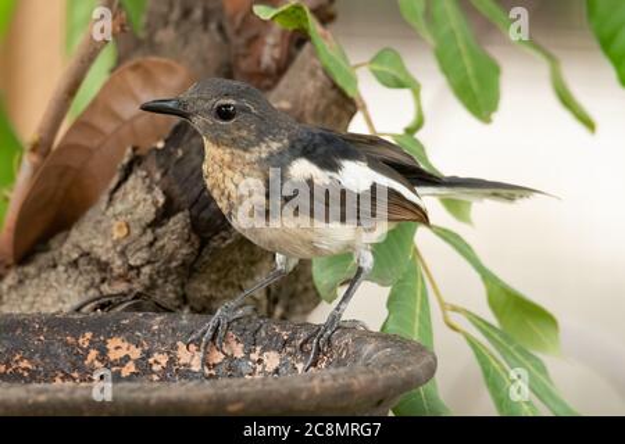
I'm curious how long the bird is. I need it in mm. Format: JSON
Answer:
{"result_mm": 181}
I need the actual distance from the drooping leaf at [96, 149] to the bird at [313, 181], not the on-screen one. I need it in mm. Format: JSON
Answer:
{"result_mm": 211}
The drooping leaf at [96, 149] is how far from the camera? I need it in mm. Format: JSON
Answer:
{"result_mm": 946}
